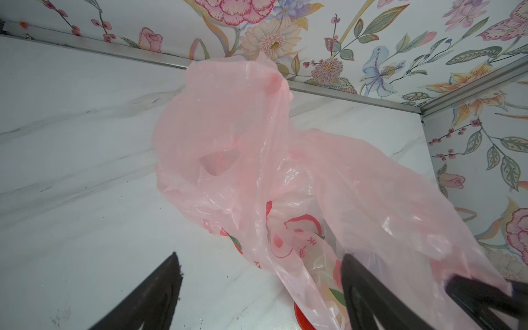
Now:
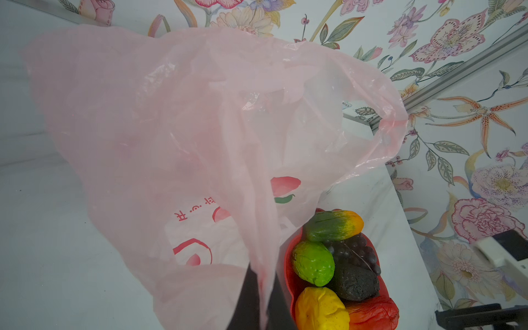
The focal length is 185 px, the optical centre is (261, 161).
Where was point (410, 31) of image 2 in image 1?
[478, 9]
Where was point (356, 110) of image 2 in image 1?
[403, 96]
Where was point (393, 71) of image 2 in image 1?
[453, 54]
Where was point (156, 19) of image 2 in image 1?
[194, 42]
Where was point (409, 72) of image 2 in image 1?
[478, 53]
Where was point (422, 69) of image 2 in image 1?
[498, 48]
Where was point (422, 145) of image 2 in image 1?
[485, 139]
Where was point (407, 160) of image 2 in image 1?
[462, 155]
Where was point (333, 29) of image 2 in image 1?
[370, 22]
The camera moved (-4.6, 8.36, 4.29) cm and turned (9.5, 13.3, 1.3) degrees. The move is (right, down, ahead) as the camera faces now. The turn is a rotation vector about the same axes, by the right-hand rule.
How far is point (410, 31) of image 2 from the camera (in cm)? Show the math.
Match in image 1: (478, 9)
Lens distortion: small, but non-square pixels can throw off triangulation
Depth ~ 47.5 cm
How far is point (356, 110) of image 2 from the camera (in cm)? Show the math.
Match in image 1: (403, 96)
Lens distortion: small
Corrected for the turn = (403, 96) rotated by (-9.5, -13.3, -1.3) degrees = (339, 133)
Shift in y = 133 - 110 = 23 px
Pixels from centre = 133 - 161 = -28 px
Depth = (focal length * move down - pixels from centre * move ahead) / shift = (185 * 8.36 - (-28) * 4.29) / 23 = (1546.6 - (-120.12)) / 23 = 1666.72 / 23 = 72.5 cm
